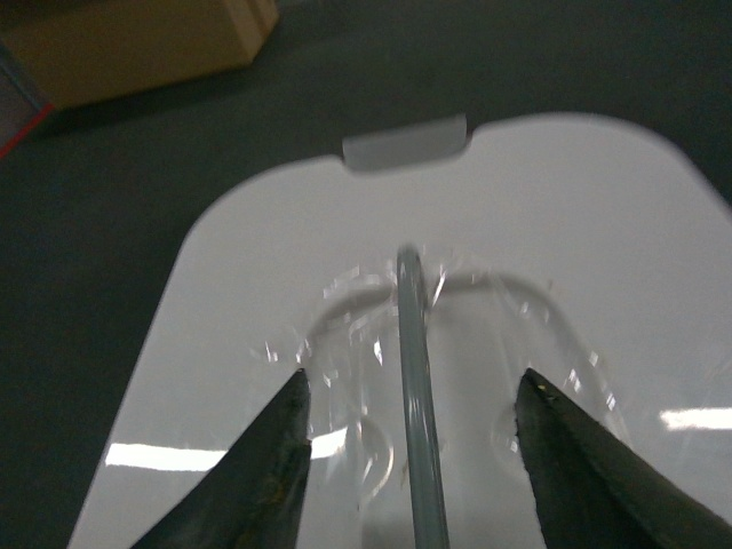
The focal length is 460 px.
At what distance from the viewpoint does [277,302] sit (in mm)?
182

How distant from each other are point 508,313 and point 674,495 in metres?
0.094

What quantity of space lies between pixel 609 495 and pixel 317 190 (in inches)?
7.29

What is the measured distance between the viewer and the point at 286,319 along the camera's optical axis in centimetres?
17.5

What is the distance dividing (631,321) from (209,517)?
5.26 inches

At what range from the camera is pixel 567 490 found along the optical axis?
77 millimetres

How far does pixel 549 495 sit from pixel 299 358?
98 mm

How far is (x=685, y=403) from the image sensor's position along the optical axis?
12.4 centimetres

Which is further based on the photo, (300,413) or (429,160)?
(429,160)

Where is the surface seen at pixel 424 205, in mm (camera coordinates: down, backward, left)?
(-34, -200, -22)

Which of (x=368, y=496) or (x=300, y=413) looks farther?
(x=368, y=496)

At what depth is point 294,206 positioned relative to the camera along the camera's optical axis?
0.724ft

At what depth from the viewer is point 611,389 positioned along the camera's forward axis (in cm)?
13.1

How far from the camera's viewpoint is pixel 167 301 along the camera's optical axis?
197 mm

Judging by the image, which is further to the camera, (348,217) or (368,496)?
(348,217)

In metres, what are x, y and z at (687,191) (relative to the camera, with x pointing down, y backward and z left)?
(-0.037, -0.182, -0.125)

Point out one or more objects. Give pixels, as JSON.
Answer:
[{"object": "thin grey handle", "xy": [408, 310]}]

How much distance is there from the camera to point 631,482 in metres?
0.067
